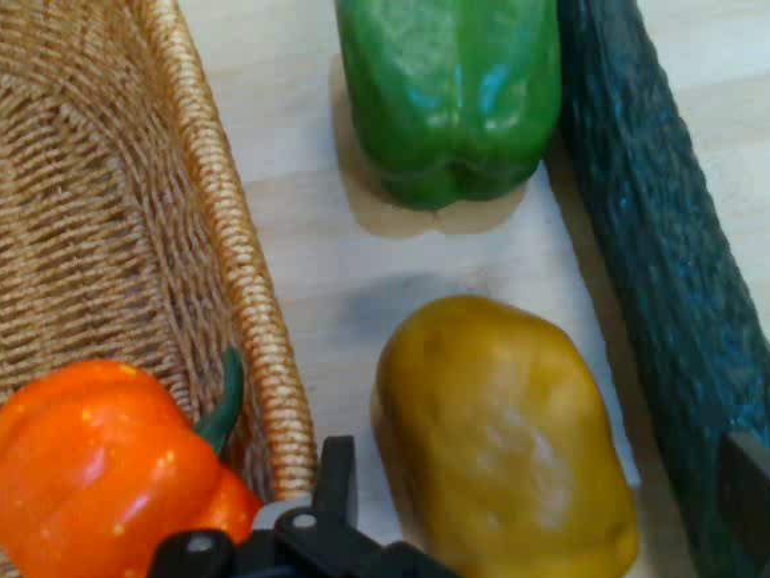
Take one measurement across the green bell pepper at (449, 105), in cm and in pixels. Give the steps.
True size ~ 6.3 cm
Opposite edges: (351, 105), (560, 105)
Size in pixels = 560 - 351 = 209 px
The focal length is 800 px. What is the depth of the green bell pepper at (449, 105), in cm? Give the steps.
Distance from the camera = focal length * true size / size in pixels = 800 * 6.3 / 209 = 24.1 cm
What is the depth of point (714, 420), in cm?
21.1
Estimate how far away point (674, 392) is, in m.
0.222
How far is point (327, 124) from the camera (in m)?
0.296
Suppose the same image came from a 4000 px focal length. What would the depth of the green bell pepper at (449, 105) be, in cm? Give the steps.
Distance from the camera = focal length * true size / size in pixels = 4000 * 6.3 / 209 = 120.6 cm
